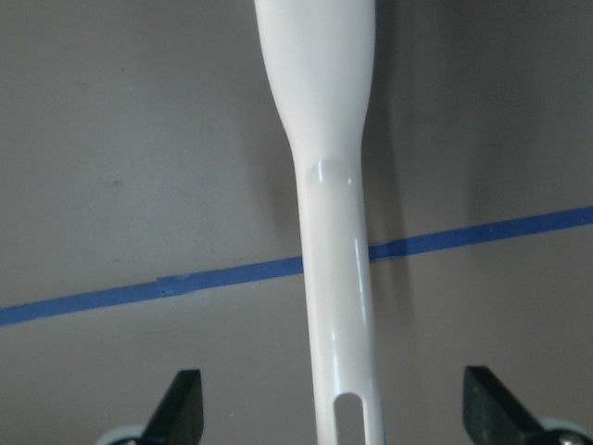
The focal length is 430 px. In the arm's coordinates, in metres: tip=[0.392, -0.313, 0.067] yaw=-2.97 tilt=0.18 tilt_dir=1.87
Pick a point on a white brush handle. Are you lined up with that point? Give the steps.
White brush handle: pixel (318, 42)
Where the gripper would land: (331, 380)
Offset right in the picture ~ -0.004 m
Offset up in the picture ~ 0.118 m
Picture right, in the arm's axes = (cos(yaw), sin(yaw)) = (cos(-2.97), sin(-2.97)) = (-0.985, -0.171)
Picture up, in the arm's axes = (-sin(yaw), cos(yaw)) = (0.171, -0.985)
Move = offset right * picture right + offset up * picture up = -0.004 * (-0.985, -0.171) + 0.118 * (0.171, -0.985) = (0.024, -0.116) m
Goal = tip + move = (0.392, -0.313) + (0.024, -0.116) = (0.416, -0.429) m
Length of the move = sqrt(0.024**2 + (-0.116)**2) = 0.118 m
Lined up (within 0.02 m)? 0.118 >= 0.02, so no
